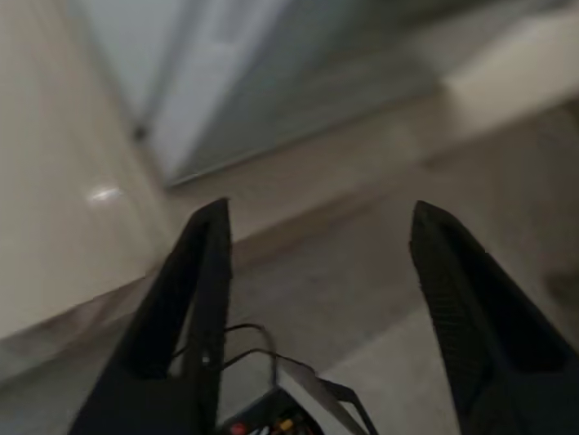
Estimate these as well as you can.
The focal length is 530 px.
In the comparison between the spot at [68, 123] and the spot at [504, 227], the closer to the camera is the spot at [68, 123].
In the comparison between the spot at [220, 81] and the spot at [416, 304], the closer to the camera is the spot at [220, 81].
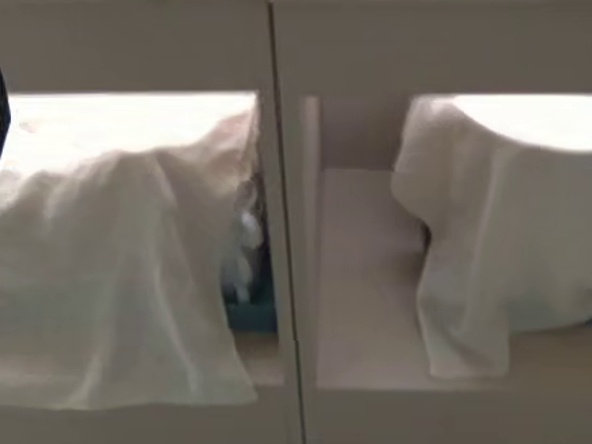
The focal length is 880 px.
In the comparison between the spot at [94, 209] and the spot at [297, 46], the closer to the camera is the spot at [297, 46].
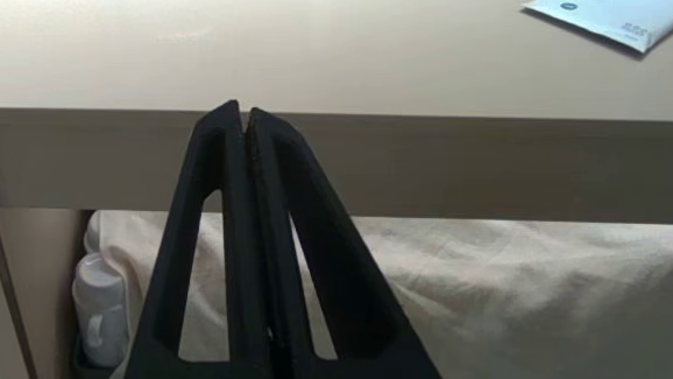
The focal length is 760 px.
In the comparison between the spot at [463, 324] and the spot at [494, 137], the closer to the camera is the spot at [494, 137].
